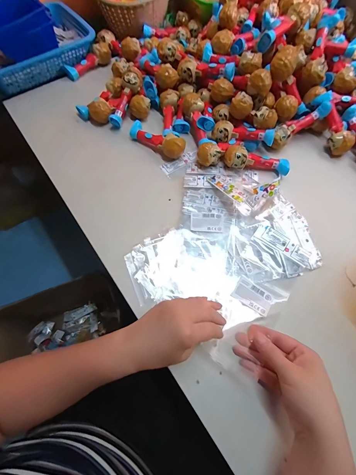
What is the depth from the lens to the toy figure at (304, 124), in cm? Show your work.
Edge pixels: (270, 147), (331, 104)
True size across the line of sight ~ 15.4 cm
Size in the image = sqrt((331 - 270)**2 + (147 - 104)**2) = 75 px
Focal length ~ 230 px
Distance = focal length * true size / size in the image = 230 * 15.4 / 75 = 47.2 cm
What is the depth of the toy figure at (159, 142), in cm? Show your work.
Edge pixels: (132, 124), (183, 153)
True size across the line of sight ~ 12.1 cm
Size in the image = sqrt((183 - 132)**2 + (153 - 124)**2) = 59 px
Distance = focal length * true size / size in the image = 230 * 12.1 / 59 = 47.2 cm
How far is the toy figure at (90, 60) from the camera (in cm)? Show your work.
Edge pixels: (64, 72), (110, 49)
True size across the line of sight ~ 13.0 cm
Size in the image = sqrt((110 - 64)**2 + (72 - 49)**2) = 51 px
Distance = focal length * true size / size in the image = 230 * 13.0 / 51 = 58.6 cm
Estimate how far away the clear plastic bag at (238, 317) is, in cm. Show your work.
Edge pixels: (267, 283), (226, 371)
True size across the line of sight ~ 15.0 cm
Size in the image = sqrt((267 - 226)**2 + (371 - 283)**2) = 97 px
Distance = focal length * true size / size in the image = 230 * 15.0 / 97 = 35.6 cm
